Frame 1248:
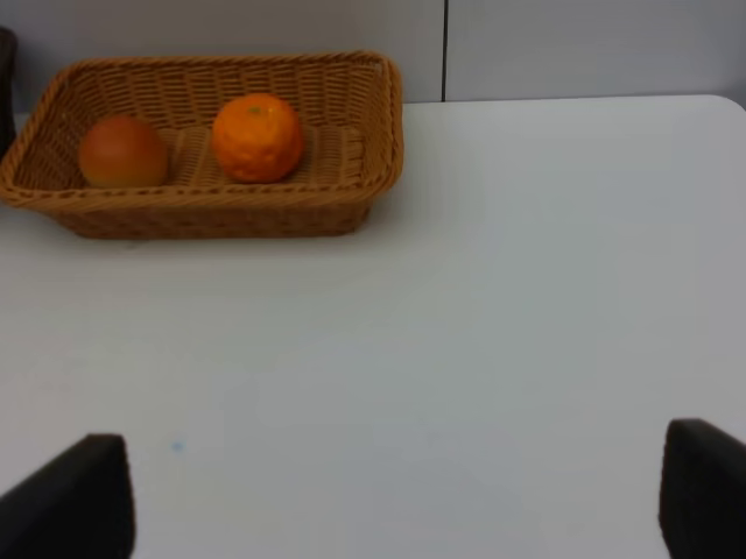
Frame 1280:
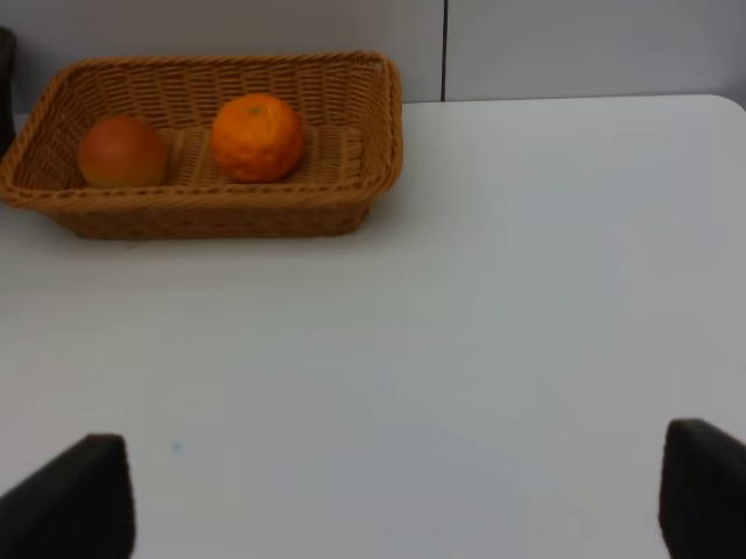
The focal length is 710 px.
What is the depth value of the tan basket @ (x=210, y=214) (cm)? About 51.8 cm
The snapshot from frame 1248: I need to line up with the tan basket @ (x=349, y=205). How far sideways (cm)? Left: 1.0 cm
